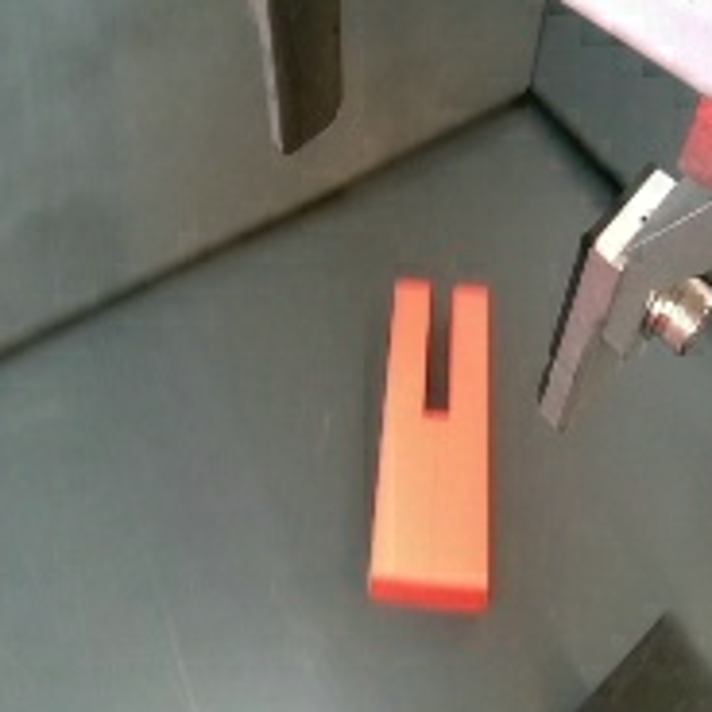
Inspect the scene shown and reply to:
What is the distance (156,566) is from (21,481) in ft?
0.21

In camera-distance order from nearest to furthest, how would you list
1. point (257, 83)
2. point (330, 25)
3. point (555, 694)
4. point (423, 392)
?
point (330, 25)
point (555, 694)
point (423, 392)
point (257, 83)

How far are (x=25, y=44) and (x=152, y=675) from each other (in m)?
0.20

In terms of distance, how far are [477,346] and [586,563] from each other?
0.07 m

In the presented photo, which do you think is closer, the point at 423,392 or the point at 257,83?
the point at 423,392

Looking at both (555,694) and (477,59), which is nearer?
(555,694)

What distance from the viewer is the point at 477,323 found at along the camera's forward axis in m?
0.25

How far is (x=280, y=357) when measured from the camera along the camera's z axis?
26.4cm

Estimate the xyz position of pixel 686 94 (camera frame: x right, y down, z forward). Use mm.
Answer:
(157, -93, 279)

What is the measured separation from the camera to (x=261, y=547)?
22.3 centimetres

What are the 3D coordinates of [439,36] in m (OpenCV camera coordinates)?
(0.043, -0.124, 0.312)

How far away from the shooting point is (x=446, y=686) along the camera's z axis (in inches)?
7.73

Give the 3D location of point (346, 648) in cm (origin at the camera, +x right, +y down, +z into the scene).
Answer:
(-0.3, 7.4, 20.4)

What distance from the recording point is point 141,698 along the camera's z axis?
0.20 m

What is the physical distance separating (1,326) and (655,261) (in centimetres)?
25.9

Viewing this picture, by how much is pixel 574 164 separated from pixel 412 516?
0.19m

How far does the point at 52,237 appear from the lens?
265mm

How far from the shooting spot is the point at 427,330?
24.8 centimetres

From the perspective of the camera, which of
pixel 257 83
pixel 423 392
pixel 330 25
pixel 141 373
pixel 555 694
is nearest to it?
pixel 330 25

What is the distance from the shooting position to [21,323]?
0.27m

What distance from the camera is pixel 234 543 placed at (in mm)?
224

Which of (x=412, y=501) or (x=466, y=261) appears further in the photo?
(x=466, y=261)

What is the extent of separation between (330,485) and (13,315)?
0.15 m
